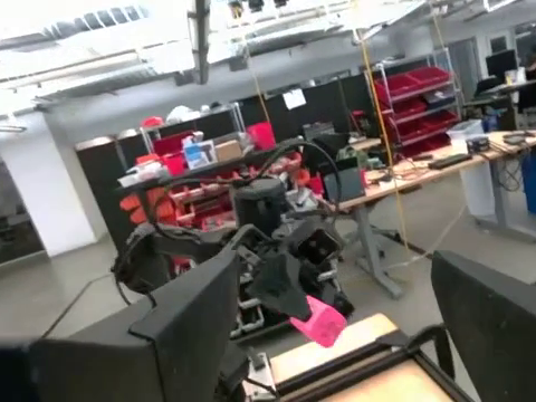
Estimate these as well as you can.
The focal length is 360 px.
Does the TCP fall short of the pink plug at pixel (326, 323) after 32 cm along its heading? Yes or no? No
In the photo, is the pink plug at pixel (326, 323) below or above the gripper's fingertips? Below
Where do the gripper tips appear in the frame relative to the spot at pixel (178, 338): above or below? Above
